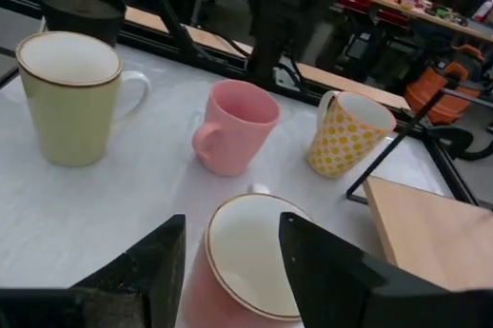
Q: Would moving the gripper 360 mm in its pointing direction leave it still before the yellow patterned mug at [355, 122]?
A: No.
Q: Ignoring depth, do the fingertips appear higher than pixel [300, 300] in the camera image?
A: Yes.
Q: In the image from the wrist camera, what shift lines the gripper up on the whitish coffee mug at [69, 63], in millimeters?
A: 135 mm to the left and 51 mm up.
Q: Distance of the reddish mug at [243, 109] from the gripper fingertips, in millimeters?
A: 304 mm.
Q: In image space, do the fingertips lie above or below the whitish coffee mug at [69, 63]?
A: Below.
